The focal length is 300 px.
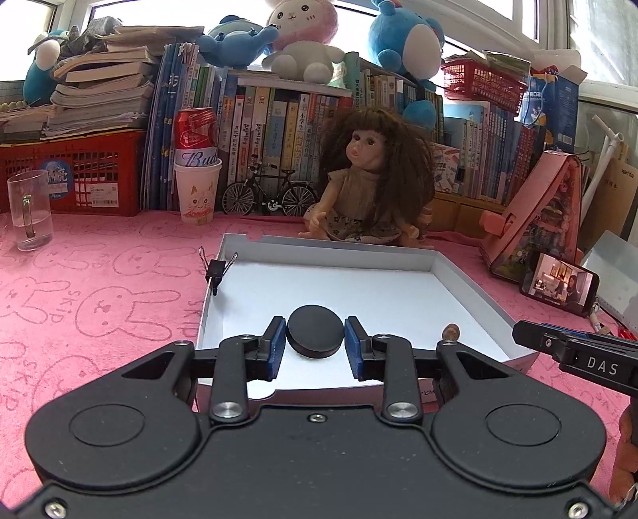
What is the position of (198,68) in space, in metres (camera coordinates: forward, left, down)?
(0.398, 0.197, -0.304)

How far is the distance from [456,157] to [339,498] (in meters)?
0.630

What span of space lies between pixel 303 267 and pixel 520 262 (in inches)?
14.53

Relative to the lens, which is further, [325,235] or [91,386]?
[325,235]

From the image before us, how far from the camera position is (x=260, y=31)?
0.438 metres

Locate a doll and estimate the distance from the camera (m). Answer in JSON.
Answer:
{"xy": [369, 188], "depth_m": 0.455}

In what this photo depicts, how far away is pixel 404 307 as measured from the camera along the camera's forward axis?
0.322 metres

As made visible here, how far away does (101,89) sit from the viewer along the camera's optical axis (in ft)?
1.095

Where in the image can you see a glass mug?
(30, 210)

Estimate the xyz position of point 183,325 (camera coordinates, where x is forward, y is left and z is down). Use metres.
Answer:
(0.236, 0.117, 0.064)

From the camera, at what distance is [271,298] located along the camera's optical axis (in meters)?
0.295

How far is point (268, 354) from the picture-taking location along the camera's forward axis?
4.04 inches

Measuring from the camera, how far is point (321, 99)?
487 millimetres

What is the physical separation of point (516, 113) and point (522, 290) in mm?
471

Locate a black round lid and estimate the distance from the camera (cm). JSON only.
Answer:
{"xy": [316, 331], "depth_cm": 15.5}

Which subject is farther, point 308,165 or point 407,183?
point 308,165

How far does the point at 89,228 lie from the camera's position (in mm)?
368

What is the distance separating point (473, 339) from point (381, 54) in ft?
1.684

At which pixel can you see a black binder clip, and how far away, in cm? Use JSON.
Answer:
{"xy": [217, 268], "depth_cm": 26.4}

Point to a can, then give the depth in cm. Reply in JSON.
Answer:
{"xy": [197, 136], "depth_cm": 37.7}

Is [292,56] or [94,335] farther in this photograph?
[292,56]

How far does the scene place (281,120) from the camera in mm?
501

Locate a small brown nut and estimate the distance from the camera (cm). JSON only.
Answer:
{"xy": [450, 331], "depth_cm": 26.6}
